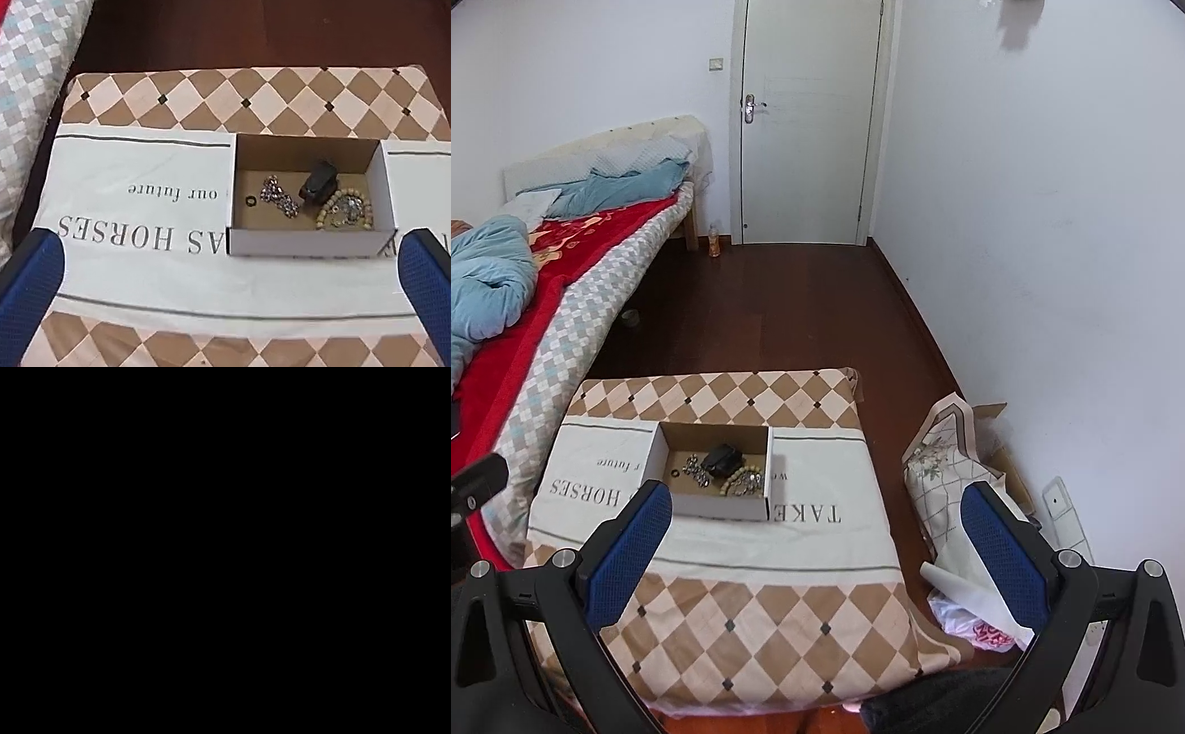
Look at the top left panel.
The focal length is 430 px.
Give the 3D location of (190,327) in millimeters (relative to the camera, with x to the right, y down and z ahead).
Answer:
(-37, 155, 441)

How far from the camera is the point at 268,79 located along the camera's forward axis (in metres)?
0.625

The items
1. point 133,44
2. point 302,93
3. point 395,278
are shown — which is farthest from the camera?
point 133,44

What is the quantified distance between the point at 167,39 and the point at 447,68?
3.117 ft

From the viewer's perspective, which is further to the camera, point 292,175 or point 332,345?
point 292,175

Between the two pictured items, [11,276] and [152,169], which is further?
[152,169]

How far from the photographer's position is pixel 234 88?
0.616 meters

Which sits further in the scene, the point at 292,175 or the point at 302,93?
the point at 302,93

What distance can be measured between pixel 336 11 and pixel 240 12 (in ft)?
1.153

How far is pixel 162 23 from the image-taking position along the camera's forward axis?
4.514ft

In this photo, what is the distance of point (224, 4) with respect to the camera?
142.8cm

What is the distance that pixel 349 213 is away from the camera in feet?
1.665

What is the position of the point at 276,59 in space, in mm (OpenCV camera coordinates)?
(159, -380, 1279)

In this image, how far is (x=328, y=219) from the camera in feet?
1.658

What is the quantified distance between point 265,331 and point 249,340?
2.0cm

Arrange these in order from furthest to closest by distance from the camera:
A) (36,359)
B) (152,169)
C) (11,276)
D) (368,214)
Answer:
(152,169) > (368,214) > (36,359) > (11,276)

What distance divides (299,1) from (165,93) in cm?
105.1

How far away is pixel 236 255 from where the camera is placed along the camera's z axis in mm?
484

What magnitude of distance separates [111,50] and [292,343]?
1.147 meters

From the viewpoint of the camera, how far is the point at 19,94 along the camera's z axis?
60.5cm

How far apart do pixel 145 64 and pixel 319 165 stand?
3.025ft

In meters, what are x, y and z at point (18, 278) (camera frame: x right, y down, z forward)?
(-0.049, 0.024, 0.093)

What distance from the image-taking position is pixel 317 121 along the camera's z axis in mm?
584
